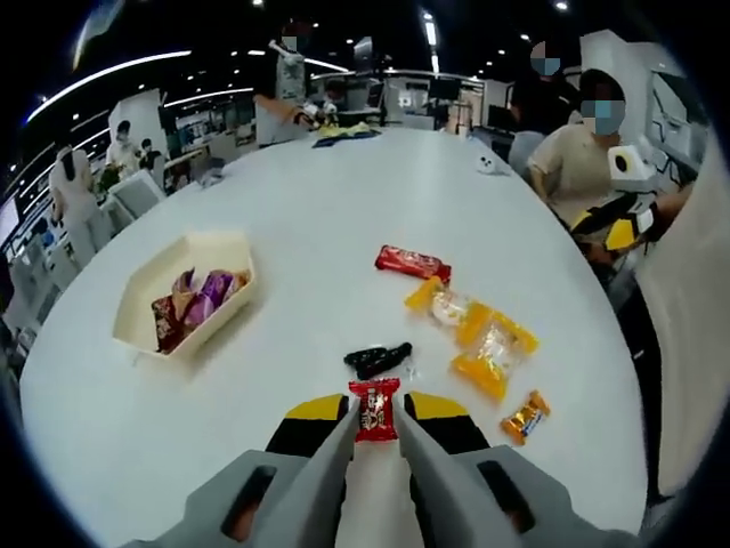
The estimated depth of the small red-wrapped candy at pixel [373, 409] from the camera is 4.4 in.
How much farther the white table at pixel [318, 218] is than the small orange-brown candy at pixel [525, 414] from the camera: 9.3 in.
When the red bar at pixel [413, 264] and pixel [277, 402] are compared by distance to the camera, the closer is pixel [277, 402].
In camera coordinates, the cream hexagonal container at pixel [189, 292] has a depth of 7.6 in.
